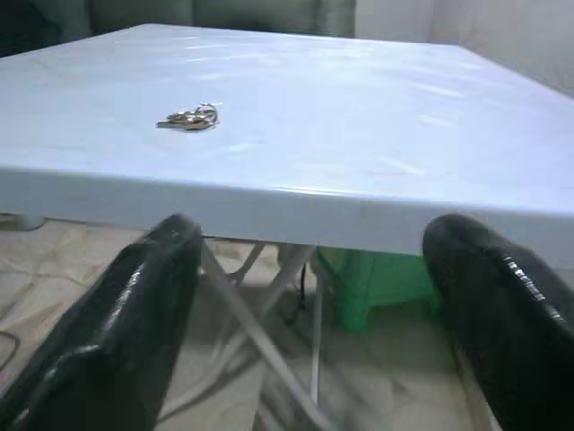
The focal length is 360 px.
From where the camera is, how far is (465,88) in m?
0.490

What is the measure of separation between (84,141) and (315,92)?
0.859 ft

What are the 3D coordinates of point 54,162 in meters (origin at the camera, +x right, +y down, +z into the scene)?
(-0.157, -0.033, 0.247)

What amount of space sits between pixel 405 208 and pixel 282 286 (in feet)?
1.158

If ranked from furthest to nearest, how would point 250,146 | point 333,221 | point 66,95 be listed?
point 66,95
point 250,146
point 333,221

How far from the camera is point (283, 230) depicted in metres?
0.240

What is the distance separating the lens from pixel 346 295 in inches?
38.52

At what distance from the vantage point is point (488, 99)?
1.456 ft

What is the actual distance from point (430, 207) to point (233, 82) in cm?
32.4

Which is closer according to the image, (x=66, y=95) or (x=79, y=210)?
(x=79, y=210)

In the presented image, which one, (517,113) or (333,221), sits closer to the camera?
(333,221)

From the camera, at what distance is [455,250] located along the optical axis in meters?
0.084

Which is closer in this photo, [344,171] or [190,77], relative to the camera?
[344,171]

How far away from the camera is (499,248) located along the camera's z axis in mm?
73

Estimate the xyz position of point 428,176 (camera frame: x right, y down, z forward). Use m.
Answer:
(0.098, -0.024, 0.249)

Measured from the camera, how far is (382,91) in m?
0.455

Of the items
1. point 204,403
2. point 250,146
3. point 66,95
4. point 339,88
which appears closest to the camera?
point 250,146

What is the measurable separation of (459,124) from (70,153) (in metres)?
0.340

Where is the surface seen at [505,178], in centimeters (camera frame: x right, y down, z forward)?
(15.3, -2.3, 25.2)

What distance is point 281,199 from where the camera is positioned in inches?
9.11

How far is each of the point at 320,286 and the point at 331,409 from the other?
325mm

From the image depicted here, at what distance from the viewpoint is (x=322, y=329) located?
1.041 metres

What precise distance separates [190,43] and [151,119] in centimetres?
48.0
